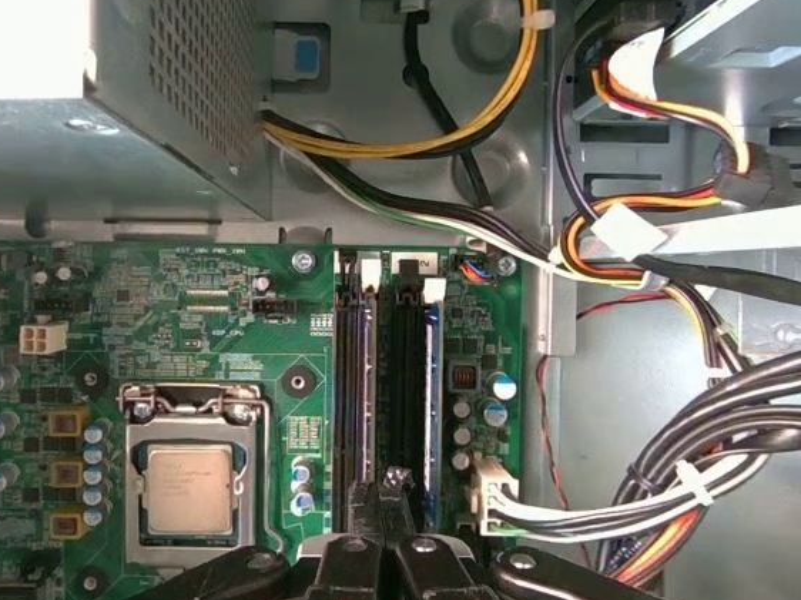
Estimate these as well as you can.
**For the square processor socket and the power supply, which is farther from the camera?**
The square processor socket.

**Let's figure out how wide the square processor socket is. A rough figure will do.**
0.03 meters.

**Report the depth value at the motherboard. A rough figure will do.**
0.20 meters.

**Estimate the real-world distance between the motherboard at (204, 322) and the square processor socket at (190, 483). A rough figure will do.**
0.06 meters.

